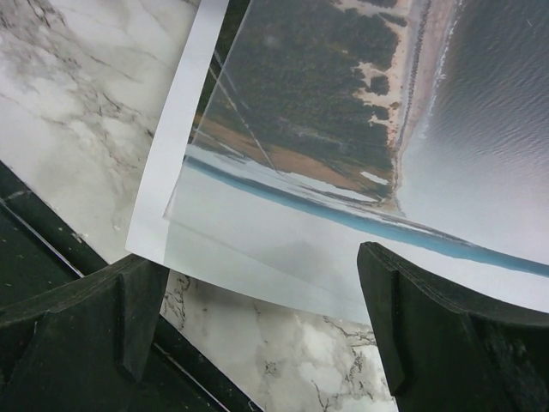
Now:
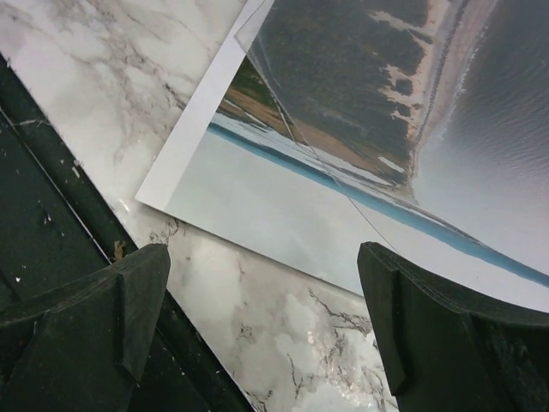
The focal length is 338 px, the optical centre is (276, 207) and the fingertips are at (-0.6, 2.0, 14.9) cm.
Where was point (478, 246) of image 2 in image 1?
[466, 247]
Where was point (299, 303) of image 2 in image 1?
[316, 331]
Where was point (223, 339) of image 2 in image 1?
[250, 378]
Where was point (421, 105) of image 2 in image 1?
[399, 103]
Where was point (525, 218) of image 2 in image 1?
[513, 207]
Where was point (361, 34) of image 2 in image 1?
[327, 31]
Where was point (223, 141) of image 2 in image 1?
[204, 177]
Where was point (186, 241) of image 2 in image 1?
[199, 293]
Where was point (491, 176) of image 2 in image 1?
[477, 168]
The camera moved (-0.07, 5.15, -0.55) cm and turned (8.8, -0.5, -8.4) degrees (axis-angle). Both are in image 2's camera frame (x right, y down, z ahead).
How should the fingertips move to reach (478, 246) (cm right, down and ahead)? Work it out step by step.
In image 1: (466, 247)
Lens distortion: small
With the camera's turn undone = (466, 247) rotated by (-8.8, 0.5, 8.4) degrees = (465, 330)
Shift in y = 330 - 246 = 84 px
Pixels from centre = 330 - 207 = 123 px
Depth = (focal length · move down - pixels from centre · move ahead) / shift = (338 · 5.15 - 123 · (-0.55)) / 84 = (1740.7 - (-67.65)) / 84 = 1808.35 / 84 = 21.5 cm
Right of the camera ≈ 13.0 cm
Down from the camera ≈ 2.5 cm
From the fingertips = (right, down, depth) - fingertips = (13.0, 2.5, 21.5) - (-0.6, 2.0, 14.9) = (13.6, 0.5, 6.6) cm
Between the fingers? no
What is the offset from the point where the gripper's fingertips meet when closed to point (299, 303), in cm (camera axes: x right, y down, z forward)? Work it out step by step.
In image 1: (316, 331)
Lens distortion: small
With the camera's turn undone = (316, 331) rotated by (-8.8, 0.5, 8.4) degrees = (298, 399)
Shift in y = 399 - 303 = 96 px
Pixels from centre = 399 - 207 = 192 px
Depth = (focal length · move down - pixels from centre · move ahead) / shift = (338 · 5.15 - 192 · (-0.55)) / 96 = (1740.7 - (-105.6)) / 96 = 1846.3 / 96 = 19.2 cm
Right of the camera = (x - centre x) · depth / focal length = (299 - 276) · 19.2 / 338 = 1.3 cm
Down from the camera = (y - centre y) · depth / focal length = (303 - 207) · 19.2 / 338 = 5.5 cm
From the fingertips = (right, down, depth) - fingertips = (1.3, 5.5, 19.2) - (-0.6, 2.0, 14.9) = (1.9, 3.5, 4.3) cm
Between the fingers? no
